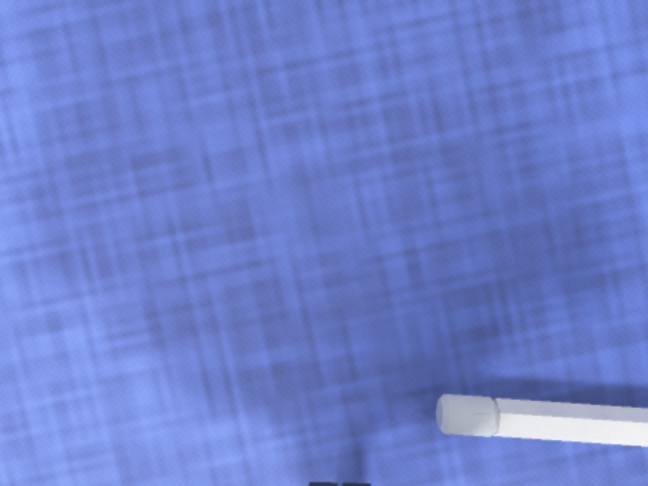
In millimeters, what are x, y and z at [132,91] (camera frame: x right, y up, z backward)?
(-37, 30, -116)

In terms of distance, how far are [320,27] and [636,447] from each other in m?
0.10

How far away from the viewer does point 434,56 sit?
0.386 ft

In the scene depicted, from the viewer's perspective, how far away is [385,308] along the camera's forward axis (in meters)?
0.12

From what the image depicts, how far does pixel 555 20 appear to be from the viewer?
0.12 m

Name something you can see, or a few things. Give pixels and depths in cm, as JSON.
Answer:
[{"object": "pencil", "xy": [583, 423], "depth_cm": 11.6}]

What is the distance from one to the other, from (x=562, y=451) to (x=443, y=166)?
2.44 inches

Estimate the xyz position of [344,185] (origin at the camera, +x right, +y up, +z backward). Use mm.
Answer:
(4, 11, -119)

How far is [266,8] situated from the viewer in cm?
11.6

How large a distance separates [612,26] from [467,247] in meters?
0.05

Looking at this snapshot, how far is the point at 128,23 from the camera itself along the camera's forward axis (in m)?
0.12

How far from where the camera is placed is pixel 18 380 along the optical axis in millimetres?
119

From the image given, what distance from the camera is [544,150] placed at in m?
0.12

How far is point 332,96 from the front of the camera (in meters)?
0.12

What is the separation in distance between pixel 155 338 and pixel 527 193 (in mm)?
79
